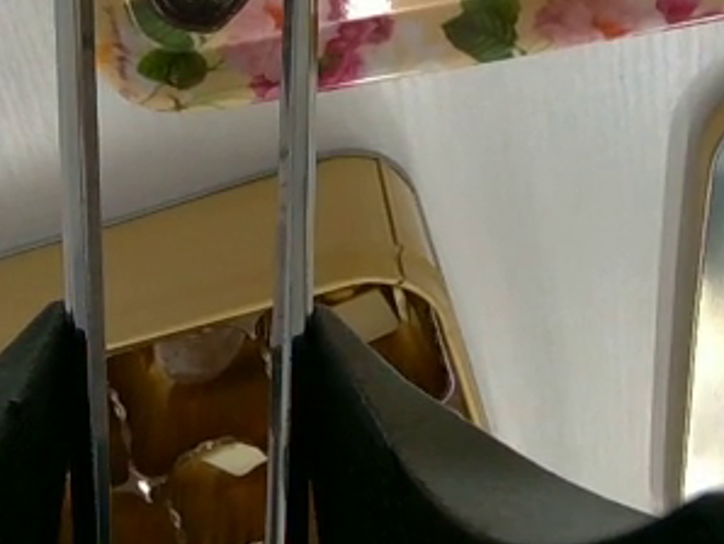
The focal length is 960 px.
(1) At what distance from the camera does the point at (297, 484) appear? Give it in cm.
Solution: 13.1 centimeters.
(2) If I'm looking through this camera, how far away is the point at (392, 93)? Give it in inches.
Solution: 10.0 inches.
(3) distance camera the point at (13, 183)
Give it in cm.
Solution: 25.7 centimeters.
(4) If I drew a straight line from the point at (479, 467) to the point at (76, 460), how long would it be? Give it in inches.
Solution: 2.4 inches.
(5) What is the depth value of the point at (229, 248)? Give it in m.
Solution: 0.240 meters.
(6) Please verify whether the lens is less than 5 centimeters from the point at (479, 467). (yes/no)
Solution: No.
